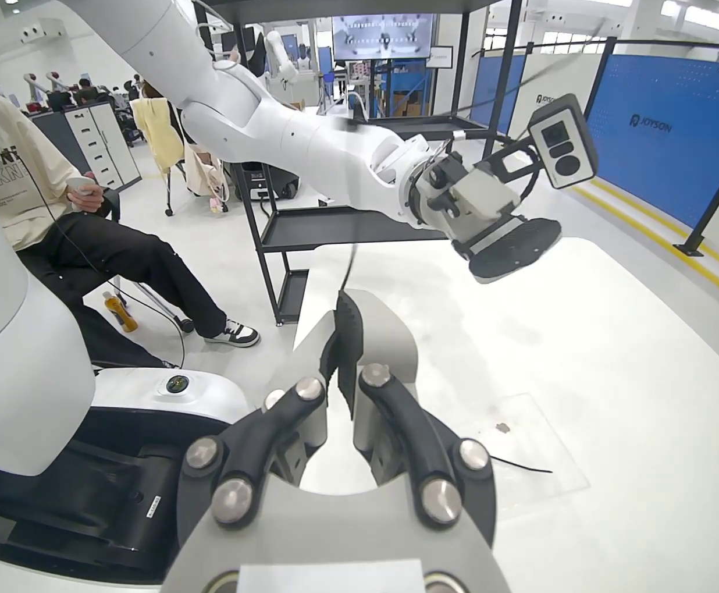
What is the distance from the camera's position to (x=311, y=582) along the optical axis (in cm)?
4.9

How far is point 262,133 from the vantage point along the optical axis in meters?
0.363

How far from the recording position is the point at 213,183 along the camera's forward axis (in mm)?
1505

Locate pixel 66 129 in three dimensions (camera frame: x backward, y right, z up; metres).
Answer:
(-1.402, -1.651, 0.936)

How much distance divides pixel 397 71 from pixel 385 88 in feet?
0.460

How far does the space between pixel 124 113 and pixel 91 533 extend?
10.604ft

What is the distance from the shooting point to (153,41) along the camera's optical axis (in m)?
0.286

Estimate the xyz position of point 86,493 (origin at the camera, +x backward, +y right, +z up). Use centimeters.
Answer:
(-42.7, -44.6, -32.4)

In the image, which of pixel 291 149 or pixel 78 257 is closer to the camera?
pixel 291 149

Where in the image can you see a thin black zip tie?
(349, 264)

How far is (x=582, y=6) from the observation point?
9.533 feet

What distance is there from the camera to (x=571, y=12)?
2944mm

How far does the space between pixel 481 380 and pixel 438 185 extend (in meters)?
0.240

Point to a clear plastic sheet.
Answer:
[531,448]

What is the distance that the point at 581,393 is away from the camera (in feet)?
1.084

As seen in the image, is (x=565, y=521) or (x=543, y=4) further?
(x=543, y=4)

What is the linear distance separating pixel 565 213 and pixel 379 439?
2041 mm

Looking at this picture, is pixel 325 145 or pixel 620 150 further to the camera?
pixel 620 150

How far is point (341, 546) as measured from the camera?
0.054 m
